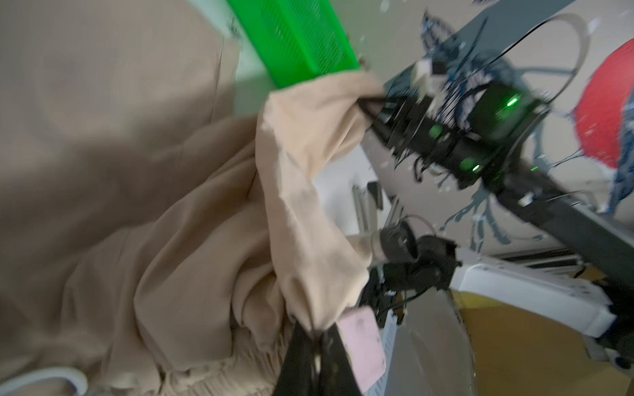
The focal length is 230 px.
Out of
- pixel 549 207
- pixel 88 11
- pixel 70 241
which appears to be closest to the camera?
pixel 70 241

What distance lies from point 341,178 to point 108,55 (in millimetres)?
410

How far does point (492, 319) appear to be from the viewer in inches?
31.13

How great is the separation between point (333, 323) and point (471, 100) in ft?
2.178

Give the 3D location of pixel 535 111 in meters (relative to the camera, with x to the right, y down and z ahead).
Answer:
(0.267, -0.099, 0.279)

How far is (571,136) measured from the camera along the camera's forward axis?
0.509 metres

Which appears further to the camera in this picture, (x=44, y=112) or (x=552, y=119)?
(x=552, y=119)

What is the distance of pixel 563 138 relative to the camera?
51.6cm

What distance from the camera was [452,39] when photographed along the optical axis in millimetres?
531

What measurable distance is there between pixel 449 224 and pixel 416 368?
400 millimetres

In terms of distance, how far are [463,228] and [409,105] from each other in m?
0.534

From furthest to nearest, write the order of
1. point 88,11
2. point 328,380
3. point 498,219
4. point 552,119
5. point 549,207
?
point 498,219, point 552,119, point 549,207, point 88,11, point 328,380

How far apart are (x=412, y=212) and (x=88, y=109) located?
77.1cm

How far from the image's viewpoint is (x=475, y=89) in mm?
549

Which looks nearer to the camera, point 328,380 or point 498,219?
point 328,380

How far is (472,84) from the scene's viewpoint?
1.802 ft

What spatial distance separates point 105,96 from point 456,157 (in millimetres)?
423

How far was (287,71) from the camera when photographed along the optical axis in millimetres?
405

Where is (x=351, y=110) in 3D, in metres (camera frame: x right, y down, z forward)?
(0.053, -0.127, 0.349)

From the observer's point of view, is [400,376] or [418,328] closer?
[400,376]

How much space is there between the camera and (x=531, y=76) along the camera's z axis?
0.498 metres

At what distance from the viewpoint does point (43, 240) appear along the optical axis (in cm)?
16.1

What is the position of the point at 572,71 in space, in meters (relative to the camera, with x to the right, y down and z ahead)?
(0.523, -0.242, 0.468)
